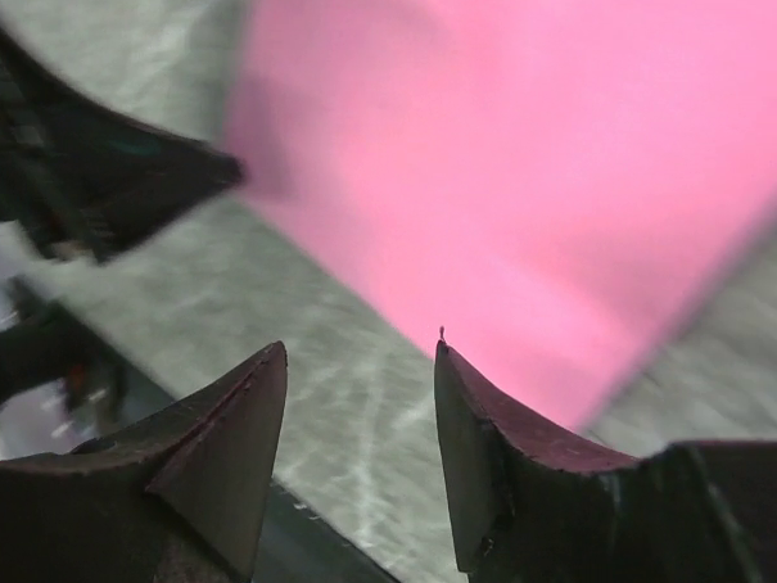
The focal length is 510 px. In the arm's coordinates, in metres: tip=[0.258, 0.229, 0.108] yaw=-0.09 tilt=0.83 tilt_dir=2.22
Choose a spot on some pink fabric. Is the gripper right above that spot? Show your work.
Pink fabric: pixel (529, 168)
Spot straight below the gripper: (488, 287)
Offset right in the picture ~ 0.014 m
Offset up in the picture ~ 0.050 m
Picture right, in the arm's axes = (cos(yaw), sin(yaw)) = (cos(-0.09), sin(-0.09)) = (0.996, -0.090)
Picture up, in the arm's axes = (-sin(yaw), cos(yaw)) = (0.090, 0.996)
Move = offset right * picture right + offset up * picture up = 0.014 * (0.996, -0.090) + 0.050 * (0.090, 0.996) = (0.018, 0.049) m
New position = tip + move = (0.258, 0.229) + (0.018, 0.049) = (0.276, 0.278) m
Distance to move = sqrt(0.018**2 + 0.049**2) = 0.052 m
Lined up (within 0.02 m)? 0.052 >= 0.02, so no
